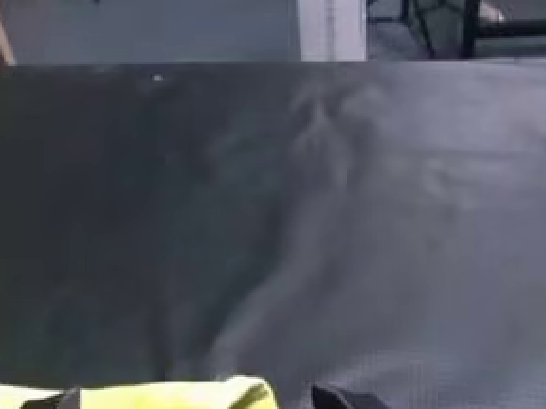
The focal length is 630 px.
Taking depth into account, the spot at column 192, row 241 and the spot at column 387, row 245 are 0.102 m apart.
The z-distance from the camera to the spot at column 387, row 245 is 0.329 m.
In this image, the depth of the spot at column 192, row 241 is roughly 0.342 m.
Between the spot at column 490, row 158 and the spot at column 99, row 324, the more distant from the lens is the spot at column 490, row 158.
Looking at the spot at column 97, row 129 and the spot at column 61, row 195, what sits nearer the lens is the spot at column 61, row 195.
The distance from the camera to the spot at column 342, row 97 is 0.450 m.
